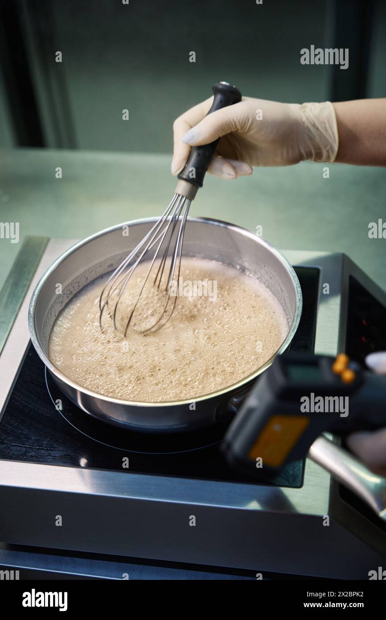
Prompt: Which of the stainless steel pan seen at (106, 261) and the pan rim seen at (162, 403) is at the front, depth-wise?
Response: Checking the stainless steel pan seen at (106, 261) against the pan rim seen at (162, 403), the one with less depth is the pan rim.

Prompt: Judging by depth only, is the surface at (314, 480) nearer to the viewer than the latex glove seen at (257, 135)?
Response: Yep.

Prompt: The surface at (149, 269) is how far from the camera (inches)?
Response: Along the camera's viewing axis, the surface at (149, 269) is 32.7 inches out.

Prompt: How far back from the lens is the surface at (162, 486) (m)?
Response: The surface at (162, 486) has a depth from the camera of 0.675 meters.

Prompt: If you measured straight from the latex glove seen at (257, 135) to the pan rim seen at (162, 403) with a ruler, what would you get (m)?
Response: The vector from the latex glove seen at (257, 135) to the pan rim seen at (162, 403) has a length of 0.329 meters.

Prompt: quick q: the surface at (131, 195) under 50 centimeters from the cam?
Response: Nope.

